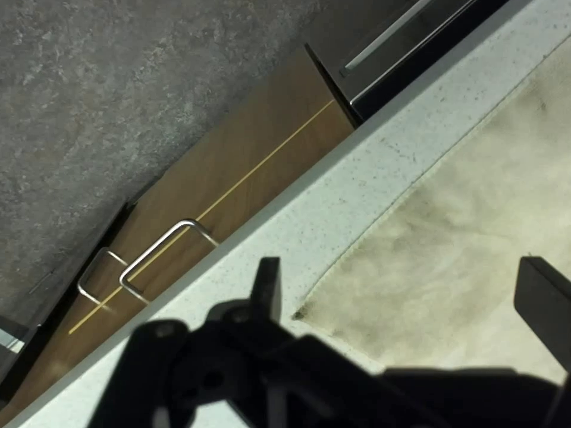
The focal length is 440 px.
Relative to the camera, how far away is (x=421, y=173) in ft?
0.939

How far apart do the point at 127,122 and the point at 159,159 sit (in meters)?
0.121

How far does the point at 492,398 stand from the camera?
0.281ft

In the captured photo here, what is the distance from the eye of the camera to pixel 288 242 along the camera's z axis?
30.6 cm

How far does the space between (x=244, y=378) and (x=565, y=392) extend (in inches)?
2.96

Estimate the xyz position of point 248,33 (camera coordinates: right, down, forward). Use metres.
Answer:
(-0.089, -0.437, 1.065)

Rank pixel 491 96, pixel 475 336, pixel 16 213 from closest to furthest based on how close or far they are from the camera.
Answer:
pixel 491 96 → pixel 475 336 → pixel 16 213

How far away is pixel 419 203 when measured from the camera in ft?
0.967

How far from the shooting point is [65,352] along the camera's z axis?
52.2 centimetres

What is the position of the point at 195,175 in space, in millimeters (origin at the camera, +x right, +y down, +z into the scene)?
(-151, -66, 748)

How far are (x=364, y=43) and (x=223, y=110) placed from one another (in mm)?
750

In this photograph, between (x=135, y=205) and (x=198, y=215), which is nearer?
(x=198, y=215)

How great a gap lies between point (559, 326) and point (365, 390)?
0.082 meters

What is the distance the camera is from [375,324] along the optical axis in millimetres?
344

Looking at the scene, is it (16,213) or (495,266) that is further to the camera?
(16,213)

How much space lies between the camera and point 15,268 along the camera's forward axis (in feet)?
4.516

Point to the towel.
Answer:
(466, 226)

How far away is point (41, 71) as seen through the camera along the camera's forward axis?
1.089 m
